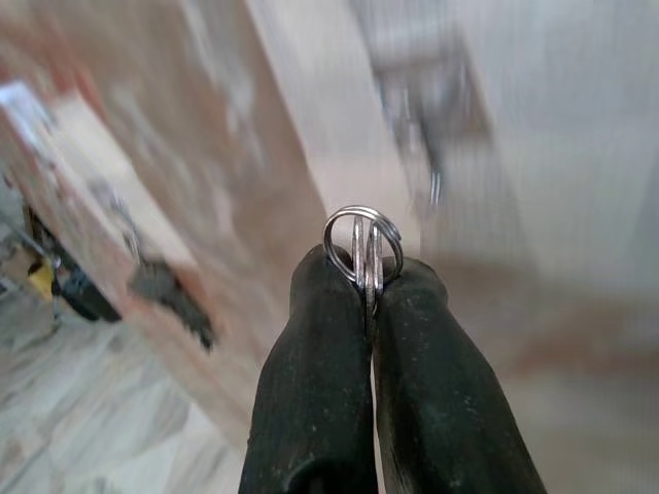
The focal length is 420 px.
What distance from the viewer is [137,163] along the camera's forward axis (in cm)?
20.0

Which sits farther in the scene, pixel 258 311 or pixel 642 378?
pixel 258 311

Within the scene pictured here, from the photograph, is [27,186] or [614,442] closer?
[614,442]

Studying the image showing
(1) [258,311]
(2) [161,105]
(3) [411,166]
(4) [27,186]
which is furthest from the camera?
(4) [27,186]

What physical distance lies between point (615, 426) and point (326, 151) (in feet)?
0.403

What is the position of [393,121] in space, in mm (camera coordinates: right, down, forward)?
(16, -32, 104)

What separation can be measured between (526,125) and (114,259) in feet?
1.055

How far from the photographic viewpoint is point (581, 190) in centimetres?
8.8

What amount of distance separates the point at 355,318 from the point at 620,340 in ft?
0.256

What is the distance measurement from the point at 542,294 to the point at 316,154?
7.6 centimetres

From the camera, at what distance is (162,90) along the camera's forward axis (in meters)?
0.152

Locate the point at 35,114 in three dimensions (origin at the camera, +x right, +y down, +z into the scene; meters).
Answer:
(-0.172, -0.078, 0.237)

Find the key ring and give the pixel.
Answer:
(361, 242)

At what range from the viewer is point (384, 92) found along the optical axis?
0.328 feet

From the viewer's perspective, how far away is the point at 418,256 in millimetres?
128

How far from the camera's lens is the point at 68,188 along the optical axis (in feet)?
0.932

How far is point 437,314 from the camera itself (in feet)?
0.243

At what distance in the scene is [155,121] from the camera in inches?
6.60
